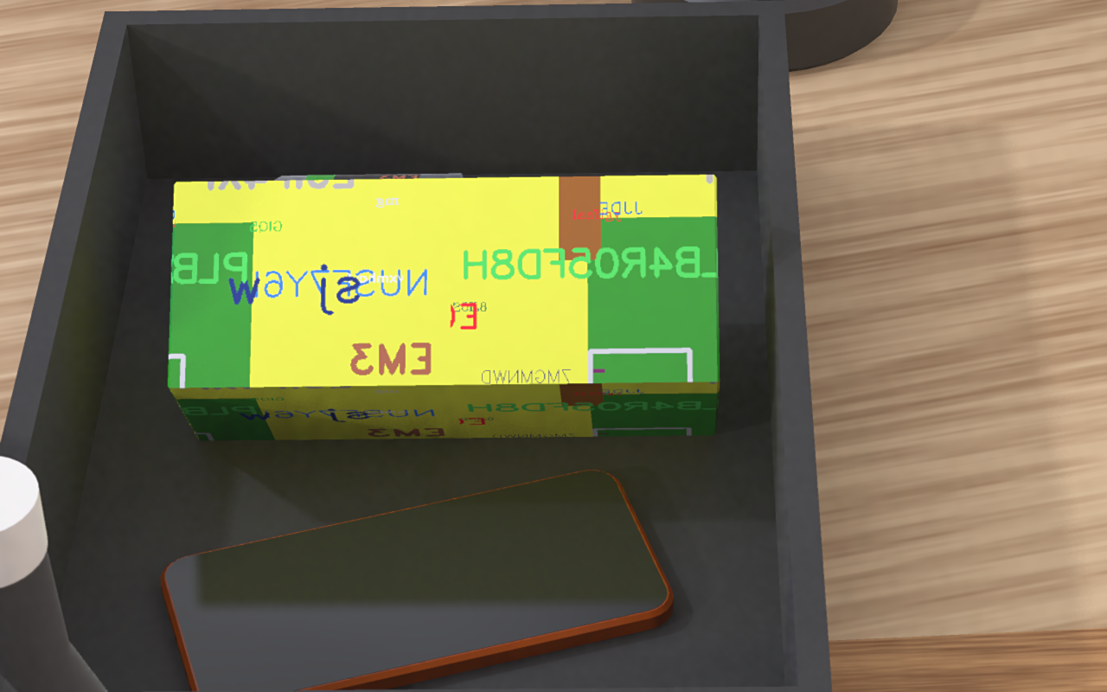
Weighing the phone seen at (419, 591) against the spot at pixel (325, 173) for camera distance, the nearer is the phone seen at (419, 591).
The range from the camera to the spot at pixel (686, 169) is one thousand two hundred forty-four millimetres.
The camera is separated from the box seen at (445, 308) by one thousand sixty millimetres.
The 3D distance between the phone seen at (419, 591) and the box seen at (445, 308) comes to ninety-five millimetres.
